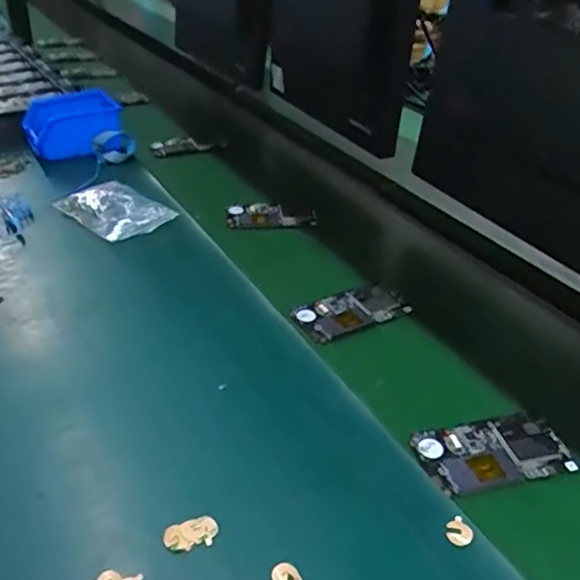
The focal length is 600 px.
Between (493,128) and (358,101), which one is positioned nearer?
(493,128)

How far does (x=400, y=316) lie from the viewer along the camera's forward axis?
2.146 feet

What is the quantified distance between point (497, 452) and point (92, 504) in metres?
0.321

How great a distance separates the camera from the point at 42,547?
42.1 centimetres

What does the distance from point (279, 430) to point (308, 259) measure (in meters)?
0.301

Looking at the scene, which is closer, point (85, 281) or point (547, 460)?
point (547, 460)

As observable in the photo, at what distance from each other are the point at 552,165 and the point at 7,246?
2.083 ft

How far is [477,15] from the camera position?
70.4cm

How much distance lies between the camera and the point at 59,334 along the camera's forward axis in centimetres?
60.7

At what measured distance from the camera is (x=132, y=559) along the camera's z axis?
0.412 metres

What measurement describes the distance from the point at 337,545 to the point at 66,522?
0.195 m

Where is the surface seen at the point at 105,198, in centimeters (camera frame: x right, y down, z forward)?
(-24.0, -11.9, 78.5)

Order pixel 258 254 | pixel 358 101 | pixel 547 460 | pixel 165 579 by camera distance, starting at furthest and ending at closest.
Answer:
pixel 358 101 > pixel 258 254 > pixel 547 460 > pixel 165 579

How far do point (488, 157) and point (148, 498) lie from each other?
0.538 meters

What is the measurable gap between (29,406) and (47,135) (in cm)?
51.9

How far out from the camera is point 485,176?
726 millimetres

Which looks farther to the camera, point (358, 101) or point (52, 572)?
point (358, 101)

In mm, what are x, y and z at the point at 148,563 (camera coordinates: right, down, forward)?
(-96, 184, 407)

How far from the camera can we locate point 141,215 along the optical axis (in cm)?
77.7

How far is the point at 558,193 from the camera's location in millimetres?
643

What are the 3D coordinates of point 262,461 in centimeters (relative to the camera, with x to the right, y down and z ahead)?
(-2.2, 13.6, 47.6)

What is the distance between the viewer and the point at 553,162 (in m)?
0.643

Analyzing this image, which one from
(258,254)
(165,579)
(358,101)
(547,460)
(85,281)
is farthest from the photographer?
(358,101)
